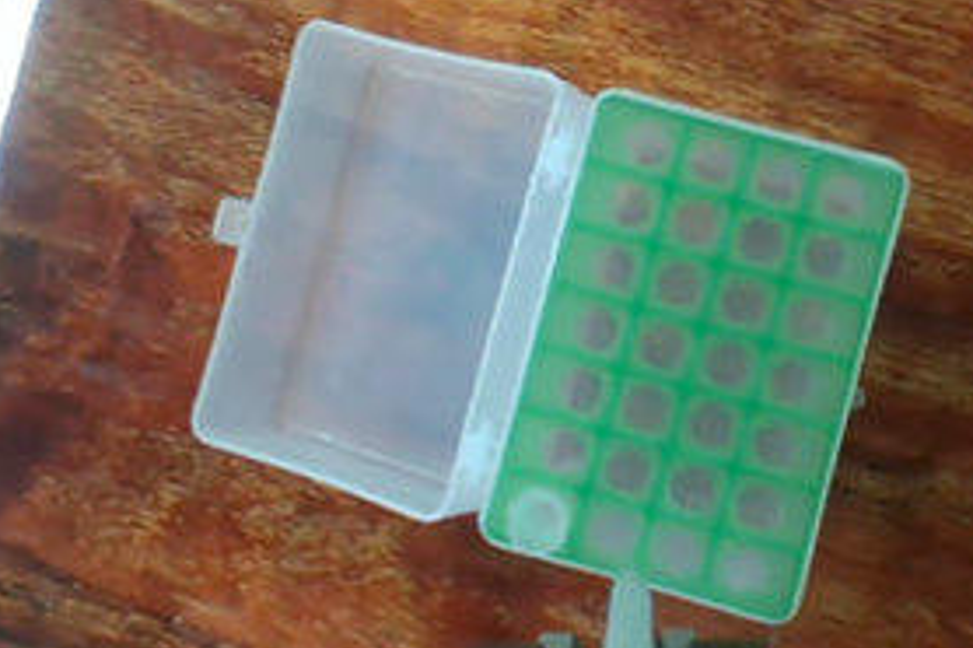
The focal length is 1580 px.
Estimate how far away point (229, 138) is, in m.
0.551
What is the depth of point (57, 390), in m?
0.549
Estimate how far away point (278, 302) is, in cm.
47.6
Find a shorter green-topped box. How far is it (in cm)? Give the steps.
Location: (558, 278)
Edge pixels: (483, 511), (588, 104)
Span in pixels = √((588 - 483)² + (511 - 104)²) = 420 px
Physical span ≈ 11.1 cm
Distance = focal length × physical span / span in pixels = 1580 × 11.1 / 420 = 41.8 cm
